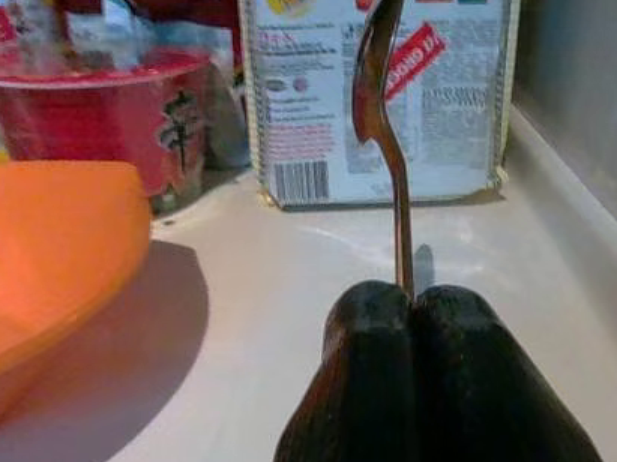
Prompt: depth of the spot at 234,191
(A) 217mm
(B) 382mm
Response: (B)

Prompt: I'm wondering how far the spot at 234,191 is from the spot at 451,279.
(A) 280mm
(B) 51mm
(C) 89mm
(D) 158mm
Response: (D)

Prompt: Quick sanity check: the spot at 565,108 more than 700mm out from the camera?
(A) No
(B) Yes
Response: (A)

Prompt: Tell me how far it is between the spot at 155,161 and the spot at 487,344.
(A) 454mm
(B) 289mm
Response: (B)

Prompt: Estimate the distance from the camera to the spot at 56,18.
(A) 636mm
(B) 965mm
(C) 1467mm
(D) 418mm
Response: (D)

